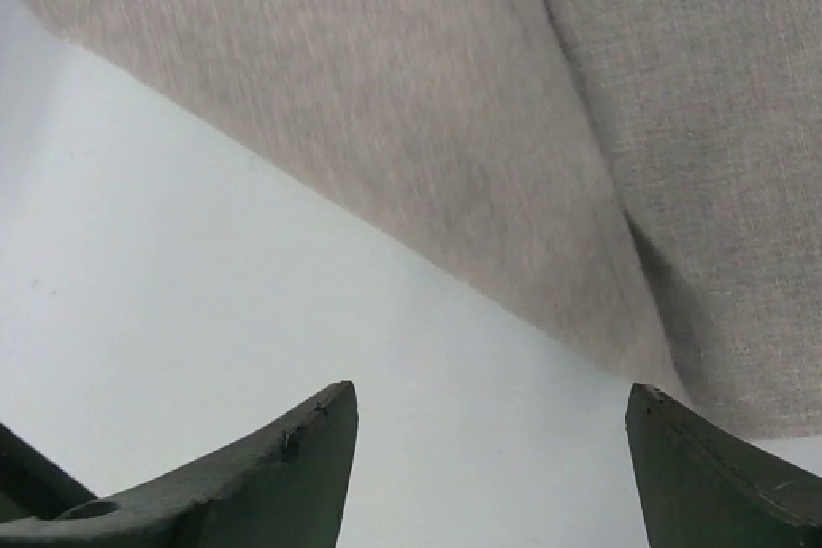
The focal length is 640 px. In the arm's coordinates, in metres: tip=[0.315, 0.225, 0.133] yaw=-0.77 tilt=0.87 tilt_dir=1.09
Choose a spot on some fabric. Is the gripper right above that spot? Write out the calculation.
Fabric: at (402, 73)
Going straight down, the gripper lands at: (588, 334)
Error right in the image: about -0.082 m
Error up in the image: about 0.112 m
Image right, in the arm's axes = (cos(yaw), sin(yaw)) = (cos(-0.77), sin(-0.77)) = (0.718, -0.696)
Image up, in the arm's axes = (-sin(yaw), cos(yaw)) = (0.696, 0.718)
Move = error right * image right + error up * image up = -0.082 * (0.718, -0.696) + 0.112 * (0.696, 0.718) = (0.019, 0.137) m
Goal = tip + move = (0.315, 0.225) + (0.019, 0.137) = (0.334, 0.362) m
Length of the move = sqrt(0.019^2 + 0.137^2) = 0.138 m
Lined up (within 0.02 m)? 0.138 >= 0.02, so no
